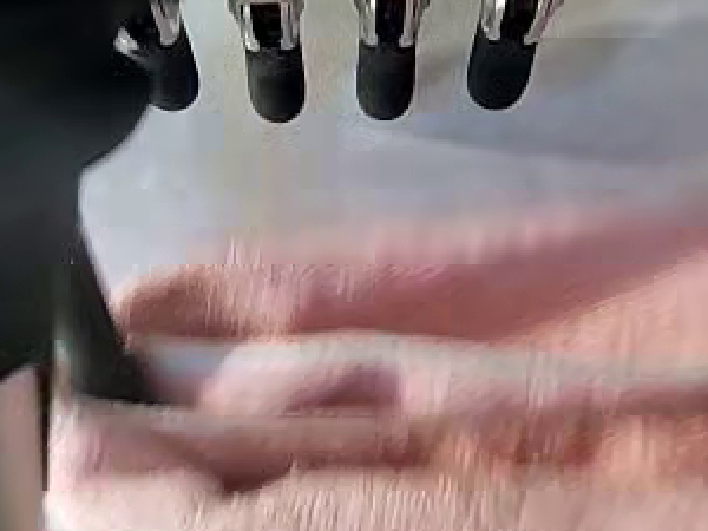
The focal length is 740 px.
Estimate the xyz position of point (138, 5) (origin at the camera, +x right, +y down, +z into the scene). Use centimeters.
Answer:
(-1.9, -2.3, 6.4)

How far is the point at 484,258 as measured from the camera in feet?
0.726

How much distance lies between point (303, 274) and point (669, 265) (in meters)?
0.102

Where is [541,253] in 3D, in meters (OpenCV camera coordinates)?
(0.054, -0.004, 0.216)

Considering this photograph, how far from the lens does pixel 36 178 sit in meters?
0.066

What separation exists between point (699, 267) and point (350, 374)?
97 millimetres

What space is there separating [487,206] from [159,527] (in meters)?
0.126

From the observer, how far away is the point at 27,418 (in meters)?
0.086

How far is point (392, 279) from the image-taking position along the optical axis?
0.226 m

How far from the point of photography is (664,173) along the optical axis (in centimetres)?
20.7

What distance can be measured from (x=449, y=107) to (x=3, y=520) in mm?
155

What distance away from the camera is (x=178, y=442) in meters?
0.179

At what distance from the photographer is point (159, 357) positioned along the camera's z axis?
18.8 centimetres

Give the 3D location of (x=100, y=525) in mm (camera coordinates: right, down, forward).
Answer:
(-61, 62, 178)

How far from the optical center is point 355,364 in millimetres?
182

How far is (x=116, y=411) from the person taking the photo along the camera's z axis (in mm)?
185
